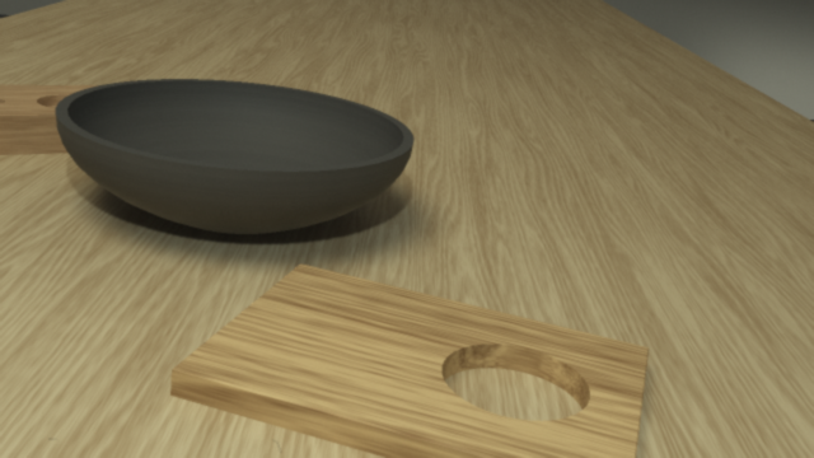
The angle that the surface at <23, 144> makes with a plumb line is 0 degrees.
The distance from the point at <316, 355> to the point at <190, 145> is 215 millimetres.
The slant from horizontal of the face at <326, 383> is 0 degrees.
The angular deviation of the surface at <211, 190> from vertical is 19 degrees.
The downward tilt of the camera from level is 20 degrees.
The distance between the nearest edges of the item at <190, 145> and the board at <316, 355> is 22 millimetres.
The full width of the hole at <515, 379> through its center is 47 millimetres.
